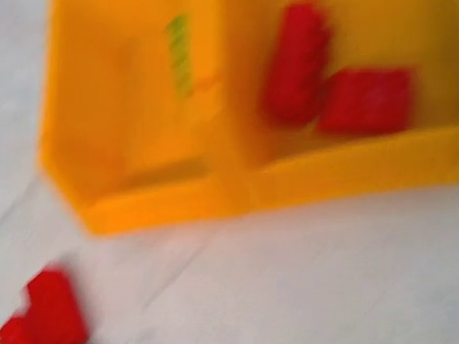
If the robot clears objects from right to left in the image, which does it pick first, the red block at pixel 367,102 or the small red studded plastic brick at pixel 292,96? -> the red block
When the red block at pixel 367,102 is spotted after the small red studded plastic brick at pixel 292,96 during a straight side-to-side glance across the photo, toward which side, left or right, is the glance moving? -> right
